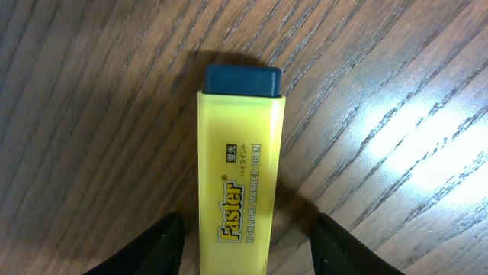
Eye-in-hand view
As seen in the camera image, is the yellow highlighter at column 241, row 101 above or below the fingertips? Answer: above
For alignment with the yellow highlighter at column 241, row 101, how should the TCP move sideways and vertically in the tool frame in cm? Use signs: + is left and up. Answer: 0.0, 5.1
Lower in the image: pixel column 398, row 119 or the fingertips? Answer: the fingertips
